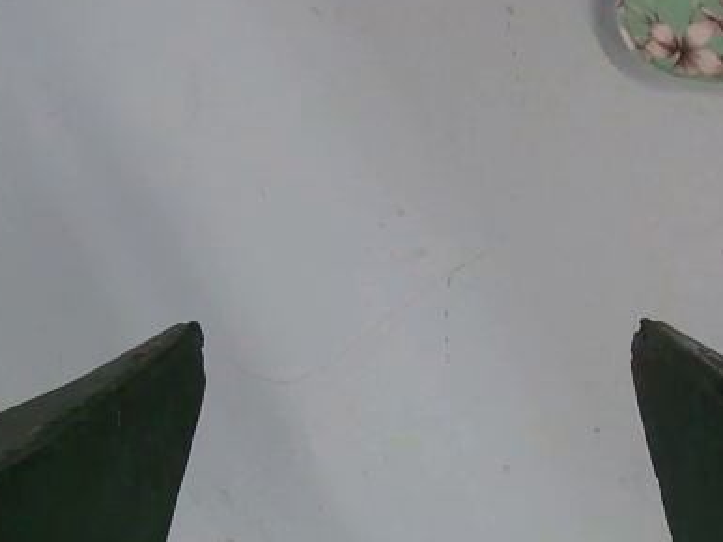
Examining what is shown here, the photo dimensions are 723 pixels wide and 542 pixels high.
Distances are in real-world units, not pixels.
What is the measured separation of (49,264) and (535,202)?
302mm

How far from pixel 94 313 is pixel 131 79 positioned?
14.7 centimetres

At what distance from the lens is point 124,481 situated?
11.5cm

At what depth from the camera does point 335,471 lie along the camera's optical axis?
44.0cm

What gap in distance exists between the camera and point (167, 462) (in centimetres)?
13.3

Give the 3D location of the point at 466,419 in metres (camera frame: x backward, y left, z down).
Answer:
(-0.429, -0.062, 0.087)

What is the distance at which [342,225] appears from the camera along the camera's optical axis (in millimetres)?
443

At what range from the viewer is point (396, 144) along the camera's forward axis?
439 mm

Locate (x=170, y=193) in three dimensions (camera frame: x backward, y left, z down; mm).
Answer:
(-460, 116, -48)

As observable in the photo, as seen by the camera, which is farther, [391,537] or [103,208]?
[103,208]

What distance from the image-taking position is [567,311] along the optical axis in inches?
16.57

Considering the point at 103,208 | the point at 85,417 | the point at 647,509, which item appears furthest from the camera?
the point at 103,208

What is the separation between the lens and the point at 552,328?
42.2 cm

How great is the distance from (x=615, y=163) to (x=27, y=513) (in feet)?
1.283

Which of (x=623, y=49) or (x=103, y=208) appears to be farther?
(x=103, y=208)

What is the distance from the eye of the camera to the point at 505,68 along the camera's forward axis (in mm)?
430

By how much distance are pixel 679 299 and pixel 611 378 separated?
60 mm

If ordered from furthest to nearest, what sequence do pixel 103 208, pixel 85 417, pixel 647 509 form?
1. pixel 103 208
2. pixel 647 509
3. pixel 85 417

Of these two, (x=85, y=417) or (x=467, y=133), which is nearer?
(x=85, y=417)

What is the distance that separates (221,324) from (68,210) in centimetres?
12.1

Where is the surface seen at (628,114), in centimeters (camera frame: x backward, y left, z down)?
(-41.8, -15.8, -9.3)

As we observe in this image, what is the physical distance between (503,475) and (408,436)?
6.0 centimetres

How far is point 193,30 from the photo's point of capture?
1.510 feet
